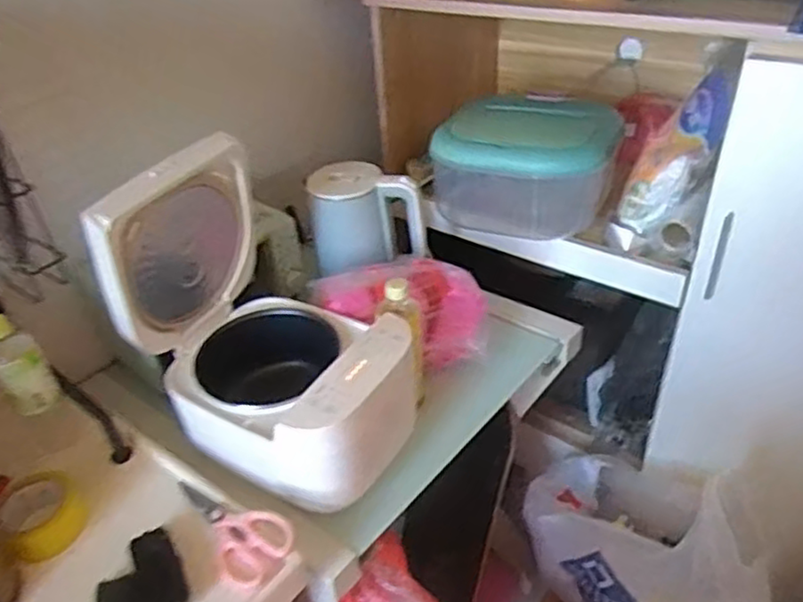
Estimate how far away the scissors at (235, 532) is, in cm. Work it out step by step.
Edge pixels: (180, 487), (291, 526)
Real size across the view ~ 13.9 cm
Size in the image = sqrt((291 - 180)**2 + (526 - 487)**2) = 118 px
Focal length ~ 690 px
Depth = focal length * real size / size in the image = 690 * 13.9 / 118 = 81.3 cm
